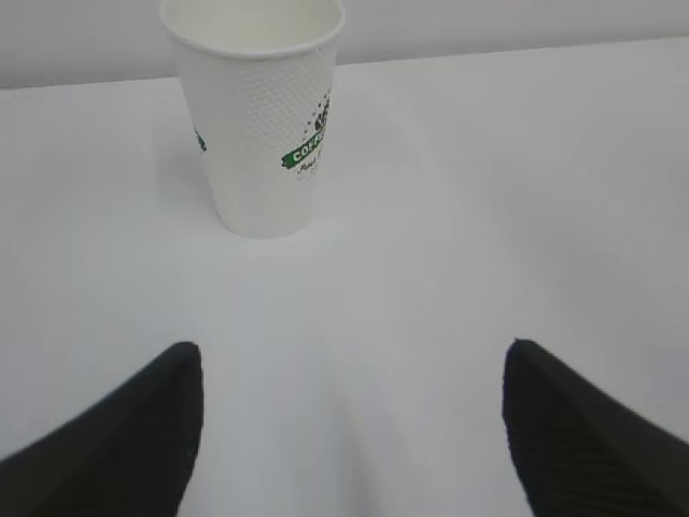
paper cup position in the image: [264, 130]
